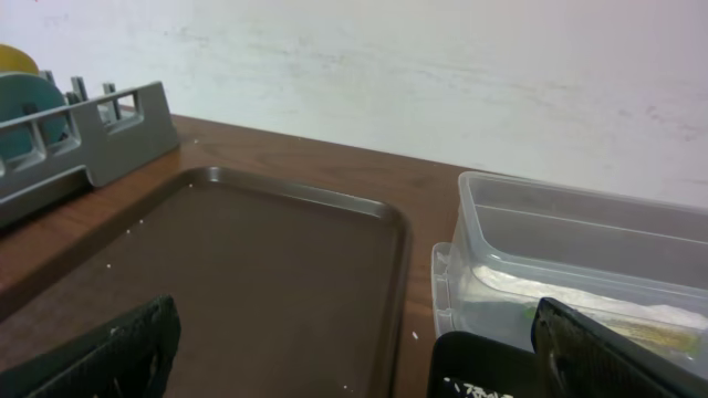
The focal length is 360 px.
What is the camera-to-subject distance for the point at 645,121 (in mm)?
517

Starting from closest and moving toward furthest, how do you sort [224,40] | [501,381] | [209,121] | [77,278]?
1. [501,381]
2. [77,278]
3. [224,40]
4. [209,121]

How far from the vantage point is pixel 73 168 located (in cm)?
39.4

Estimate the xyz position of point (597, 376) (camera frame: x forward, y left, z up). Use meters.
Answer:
(0.068, -0.047, -0.034)

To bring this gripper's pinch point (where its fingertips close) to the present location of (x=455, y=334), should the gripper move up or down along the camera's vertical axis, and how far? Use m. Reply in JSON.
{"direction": "down", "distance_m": 0.062}

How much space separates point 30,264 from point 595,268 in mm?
544

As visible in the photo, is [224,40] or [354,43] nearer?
[354,43]

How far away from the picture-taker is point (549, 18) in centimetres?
48.2

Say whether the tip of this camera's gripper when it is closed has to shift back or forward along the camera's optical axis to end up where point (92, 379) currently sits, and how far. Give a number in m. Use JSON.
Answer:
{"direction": "back", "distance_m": 0.027}

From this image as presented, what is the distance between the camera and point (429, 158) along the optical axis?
2.000 feet

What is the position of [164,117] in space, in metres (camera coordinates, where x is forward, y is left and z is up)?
(0.514, 0.268, 0.115)

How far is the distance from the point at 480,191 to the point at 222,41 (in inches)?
18.98

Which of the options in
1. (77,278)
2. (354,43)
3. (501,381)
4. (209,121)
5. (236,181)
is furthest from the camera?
(209,121)

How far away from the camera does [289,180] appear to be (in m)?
0.470

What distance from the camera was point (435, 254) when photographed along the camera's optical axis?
1.262 feet

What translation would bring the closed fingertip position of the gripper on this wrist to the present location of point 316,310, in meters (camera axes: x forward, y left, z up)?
(0.212, 0.029, -0.061)

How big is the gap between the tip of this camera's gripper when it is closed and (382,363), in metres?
0.199

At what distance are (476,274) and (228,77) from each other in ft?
1.749

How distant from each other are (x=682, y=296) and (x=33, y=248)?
55.9 cm

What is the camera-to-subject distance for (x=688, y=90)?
1.604ft

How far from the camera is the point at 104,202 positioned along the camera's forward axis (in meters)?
0.404

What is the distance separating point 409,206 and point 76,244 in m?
0.367

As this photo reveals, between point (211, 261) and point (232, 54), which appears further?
point (232, 54)

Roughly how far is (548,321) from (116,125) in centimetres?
50.6

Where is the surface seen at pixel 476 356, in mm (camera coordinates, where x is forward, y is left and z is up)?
(256, -90, -114)

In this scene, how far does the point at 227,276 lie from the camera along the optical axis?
12.85 inches
